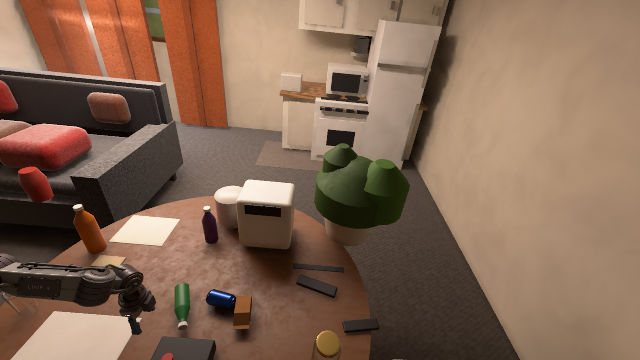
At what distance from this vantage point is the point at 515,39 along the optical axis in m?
2.231

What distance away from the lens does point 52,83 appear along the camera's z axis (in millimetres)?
2672

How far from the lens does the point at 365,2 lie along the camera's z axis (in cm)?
332.2

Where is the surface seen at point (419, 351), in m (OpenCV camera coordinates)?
(0.681, 1.174, 1.875)

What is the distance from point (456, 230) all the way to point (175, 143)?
3192 millimetres

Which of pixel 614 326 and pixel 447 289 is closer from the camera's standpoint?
pixel 614 326

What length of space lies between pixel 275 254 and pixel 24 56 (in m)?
5.274

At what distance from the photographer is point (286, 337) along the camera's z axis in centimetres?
113.1

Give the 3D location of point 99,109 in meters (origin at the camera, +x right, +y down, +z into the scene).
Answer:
(-2.150, -0.688, 2.673)

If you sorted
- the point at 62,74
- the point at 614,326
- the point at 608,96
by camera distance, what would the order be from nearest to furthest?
the point at 614,326 → the point at 608,96 → the point at 62,74

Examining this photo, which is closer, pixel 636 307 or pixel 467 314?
pixel 636 307

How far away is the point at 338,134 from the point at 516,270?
2482mm

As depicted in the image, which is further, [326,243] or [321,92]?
[321,92]

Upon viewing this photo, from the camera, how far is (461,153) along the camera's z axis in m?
2.896

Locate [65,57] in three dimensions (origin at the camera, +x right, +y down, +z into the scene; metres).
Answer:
(-3.775, -1.817, 4.065)

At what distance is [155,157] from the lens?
2.715 metres

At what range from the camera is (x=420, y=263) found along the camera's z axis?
254.2cm

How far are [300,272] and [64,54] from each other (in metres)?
5.081

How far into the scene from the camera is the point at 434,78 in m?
3.772

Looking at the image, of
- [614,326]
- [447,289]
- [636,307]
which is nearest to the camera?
[636,307]

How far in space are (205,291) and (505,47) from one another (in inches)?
113.90

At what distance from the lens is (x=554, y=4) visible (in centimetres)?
187.6

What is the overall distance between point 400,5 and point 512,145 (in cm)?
227.9
